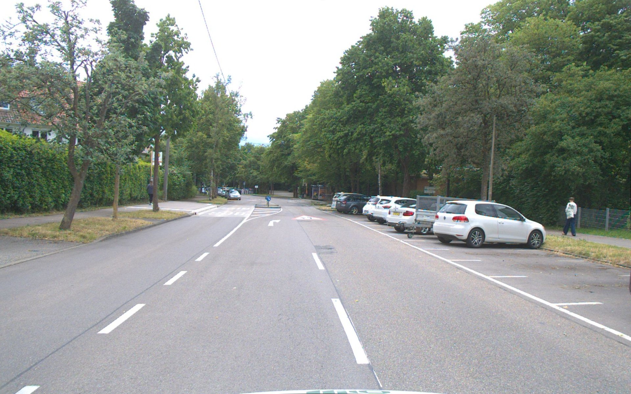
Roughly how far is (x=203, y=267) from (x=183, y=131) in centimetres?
1915

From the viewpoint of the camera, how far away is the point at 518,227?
56.7ft

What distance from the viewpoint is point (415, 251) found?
14962 mm

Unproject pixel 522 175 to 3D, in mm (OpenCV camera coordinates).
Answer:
(11935, -1044, 31370)

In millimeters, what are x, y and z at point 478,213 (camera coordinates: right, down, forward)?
(5131, 606, 17295)

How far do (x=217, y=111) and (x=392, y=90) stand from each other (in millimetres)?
25147

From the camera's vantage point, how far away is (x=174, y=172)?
2041 inches

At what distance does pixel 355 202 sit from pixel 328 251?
86.9ft

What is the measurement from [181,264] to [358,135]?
2715 centimetres

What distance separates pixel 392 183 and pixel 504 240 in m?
53.3

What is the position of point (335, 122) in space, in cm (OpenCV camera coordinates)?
(107, -496, 3898)

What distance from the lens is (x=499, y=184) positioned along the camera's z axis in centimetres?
3447

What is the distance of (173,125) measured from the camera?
28114mm

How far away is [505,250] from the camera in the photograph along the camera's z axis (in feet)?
54.5

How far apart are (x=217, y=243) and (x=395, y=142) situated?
101ft

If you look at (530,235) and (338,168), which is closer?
(530,235)

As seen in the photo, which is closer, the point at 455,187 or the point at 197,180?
the point at 455,187

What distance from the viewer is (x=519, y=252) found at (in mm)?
16152

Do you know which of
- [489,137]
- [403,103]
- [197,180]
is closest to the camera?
[489,137]

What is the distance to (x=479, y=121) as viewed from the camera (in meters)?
24.0

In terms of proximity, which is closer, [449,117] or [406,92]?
[449,117]

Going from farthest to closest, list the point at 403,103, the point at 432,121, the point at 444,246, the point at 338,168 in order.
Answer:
the point at 338,168
the point at 403,103
the point at 432,121
the point at 444,246

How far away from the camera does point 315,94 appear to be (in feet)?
209
